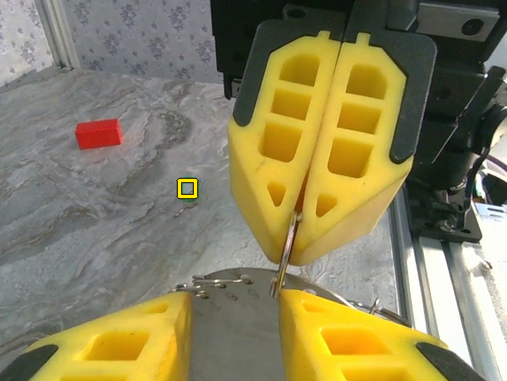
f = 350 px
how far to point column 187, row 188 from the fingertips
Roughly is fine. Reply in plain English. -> About 35 centimetres straight-line.
